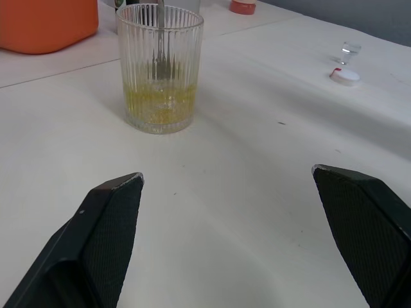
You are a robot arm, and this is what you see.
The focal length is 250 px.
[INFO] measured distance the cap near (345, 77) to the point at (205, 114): 234 millimeters
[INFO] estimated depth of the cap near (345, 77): 362 millimeters
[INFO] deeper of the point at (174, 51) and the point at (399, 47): the point at (399, 47)
